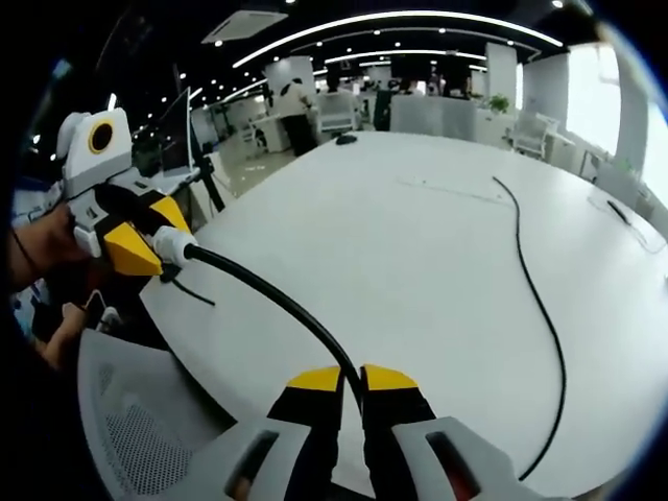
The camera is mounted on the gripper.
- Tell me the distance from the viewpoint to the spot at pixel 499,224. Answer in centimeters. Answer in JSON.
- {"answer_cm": 36.3}
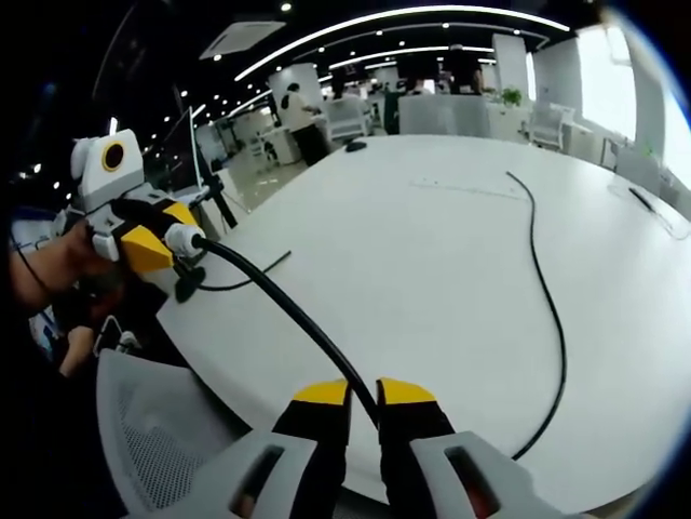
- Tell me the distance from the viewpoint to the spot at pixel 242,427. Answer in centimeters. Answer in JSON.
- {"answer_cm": 21.0}
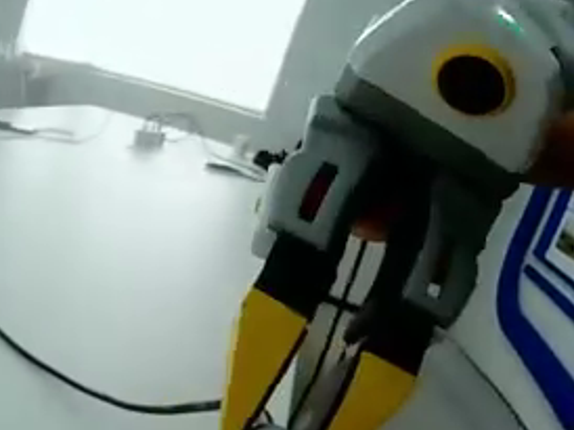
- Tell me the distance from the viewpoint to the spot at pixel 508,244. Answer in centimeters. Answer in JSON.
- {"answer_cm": 220.5}
